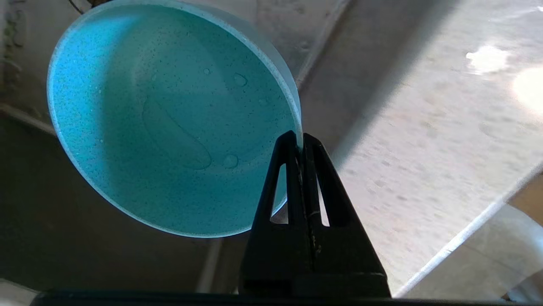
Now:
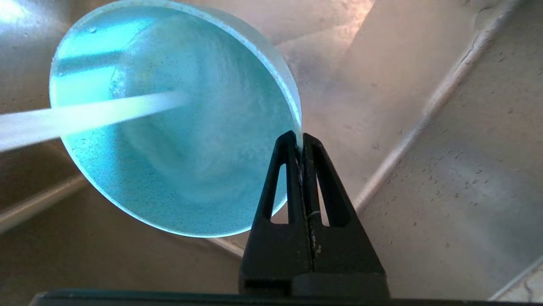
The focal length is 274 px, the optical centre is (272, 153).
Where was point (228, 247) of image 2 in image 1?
hidden
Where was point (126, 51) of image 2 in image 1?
out of view
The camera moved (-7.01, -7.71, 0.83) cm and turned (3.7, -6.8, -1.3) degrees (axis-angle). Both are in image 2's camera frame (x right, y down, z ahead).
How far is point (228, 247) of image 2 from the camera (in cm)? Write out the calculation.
In image 1: hidden, so can't triangulate
Depth ≈ 41.3 cm
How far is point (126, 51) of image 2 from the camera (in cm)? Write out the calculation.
In image 1: out of view, so can't triangulate
Depth ≈ 15.5 cm
